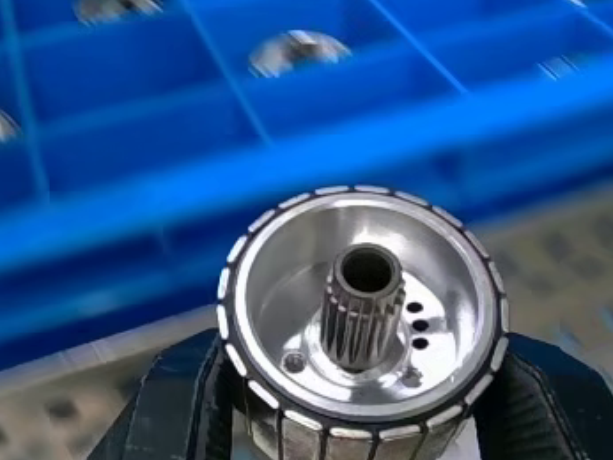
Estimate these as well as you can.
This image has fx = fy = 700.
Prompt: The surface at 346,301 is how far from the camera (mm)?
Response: approximately 80 millimetres

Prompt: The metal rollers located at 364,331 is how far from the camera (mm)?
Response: approximately 82 millimetres

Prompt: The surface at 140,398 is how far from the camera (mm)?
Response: approximately 75 millimetres

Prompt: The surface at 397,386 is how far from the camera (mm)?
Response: approximately 84 millimetres

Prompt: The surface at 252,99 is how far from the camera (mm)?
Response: approximately 191 millimetres

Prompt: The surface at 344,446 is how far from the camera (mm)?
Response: approximately 79 millimetres

